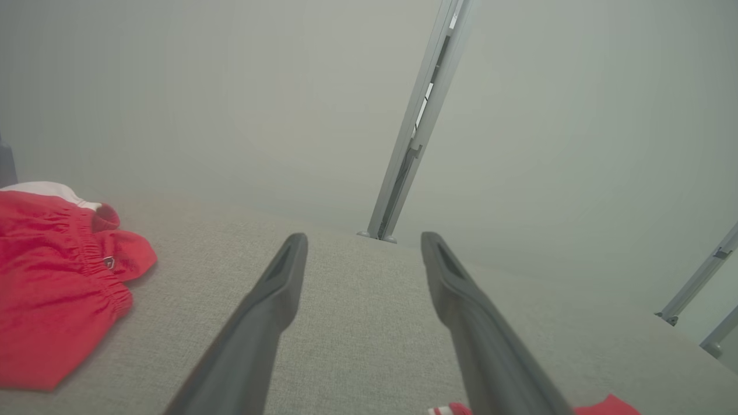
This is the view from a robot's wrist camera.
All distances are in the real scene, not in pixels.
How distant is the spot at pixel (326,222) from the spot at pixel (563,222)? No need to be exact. About 64 cm
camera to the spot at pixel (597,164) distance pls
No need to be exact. About 72 cm
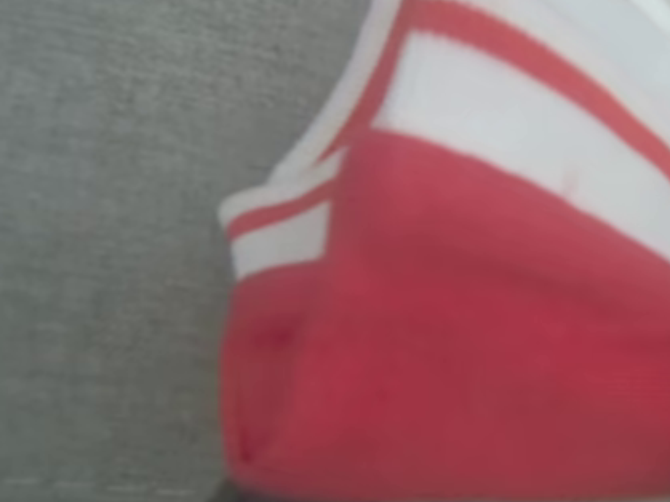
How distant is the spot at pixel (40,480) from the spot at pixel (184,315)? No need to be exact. About 3 cm
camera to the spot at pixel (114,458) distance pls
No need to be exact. About 13 cm
